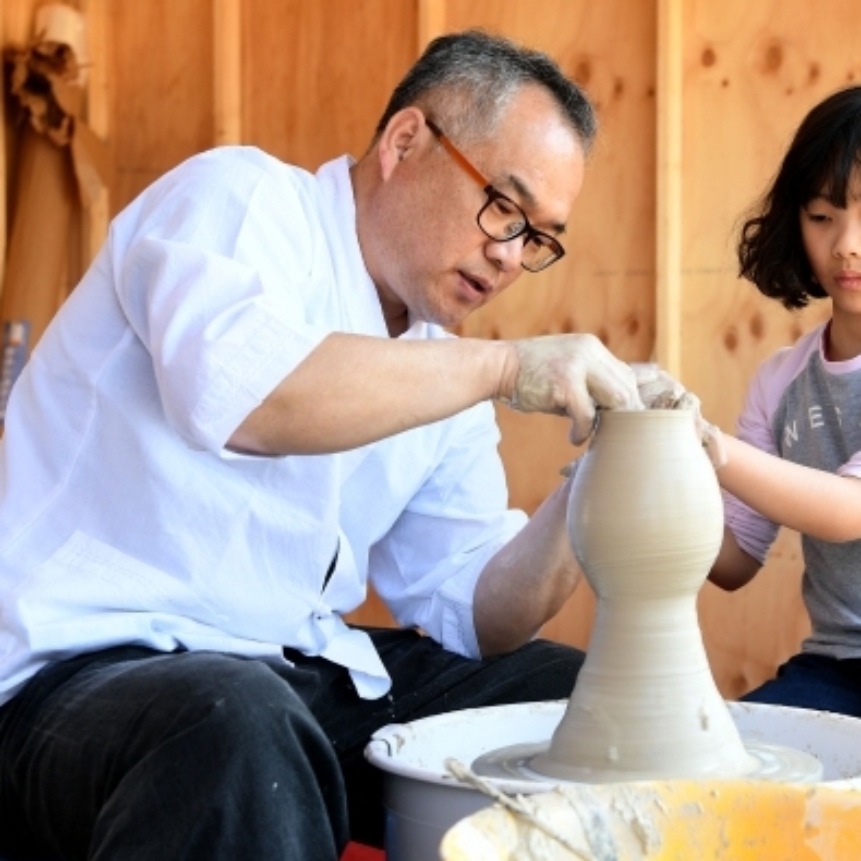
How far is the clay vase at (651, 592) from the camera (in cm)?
159.4
